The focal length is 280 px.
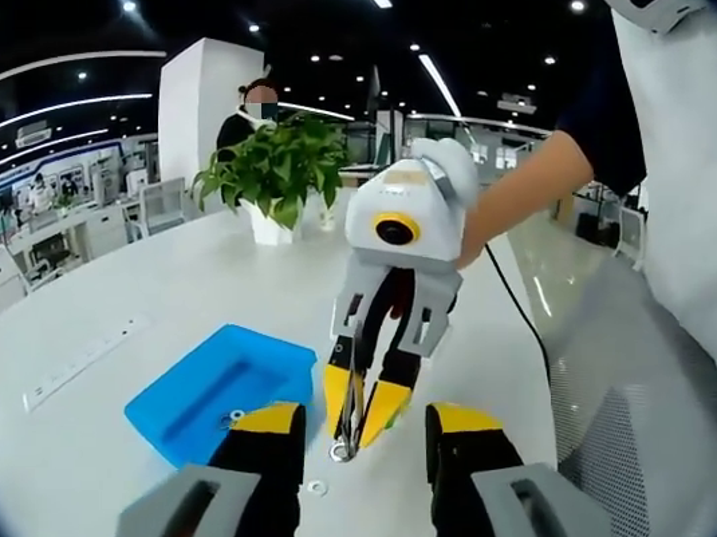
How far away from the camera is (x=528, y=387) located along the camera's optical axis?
267 millimetres

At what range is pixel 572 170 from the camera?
22.4cm

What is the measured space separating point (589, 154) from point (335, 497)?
1.346 ft

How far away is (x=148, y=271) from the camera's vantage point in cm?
55.1

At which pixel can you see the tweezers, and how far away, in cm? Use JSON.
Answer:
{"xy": [347, 413], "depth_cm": 15.8}

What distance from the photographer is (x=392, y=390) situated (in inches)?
6.24

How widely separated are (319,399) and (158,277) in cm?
49.3

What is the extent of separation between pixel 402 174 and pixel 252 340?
0.233 m

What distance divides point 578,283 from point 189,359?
3501 millimetres

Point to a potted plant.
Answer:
(280, 177)

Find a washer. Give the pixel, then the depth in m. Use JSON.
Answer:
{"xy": [315, 488], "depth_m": 0.174}

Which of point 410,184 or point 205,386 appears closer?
point 410,184

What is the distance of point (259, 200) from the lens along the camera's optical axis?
1.893 ft

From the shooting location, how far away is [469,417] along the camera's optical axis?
8.7 cm

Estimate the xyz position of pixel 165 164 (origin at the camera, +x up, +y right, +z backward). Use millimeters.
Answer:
(1373, -2496, -2860)

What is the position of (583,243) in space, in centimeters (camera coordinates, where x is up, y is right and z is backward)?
(51.0, 413.0, -398.1)

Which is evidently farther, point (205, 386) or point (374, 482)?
point (205, 386)

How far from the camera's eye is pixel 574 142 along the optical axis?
217mm

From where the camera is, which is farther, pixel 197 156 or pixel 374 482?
pixel 197 156

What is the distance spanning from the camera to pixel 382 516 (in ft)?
0.494
